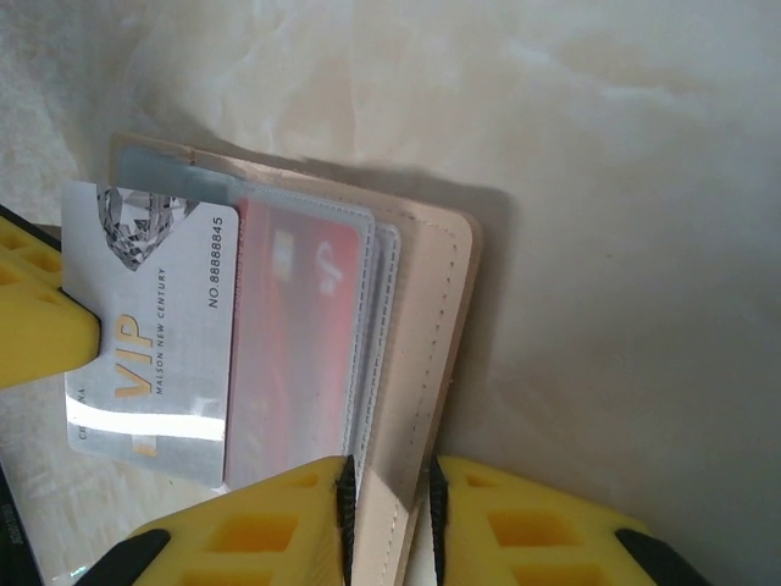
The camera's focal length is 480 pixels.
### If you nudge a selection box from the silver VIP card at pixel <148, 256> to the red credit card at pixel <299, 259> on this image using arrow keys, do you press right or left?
Right

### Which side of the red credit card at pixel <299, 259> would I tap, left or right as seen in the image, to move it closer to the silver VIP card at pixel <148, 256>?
Right

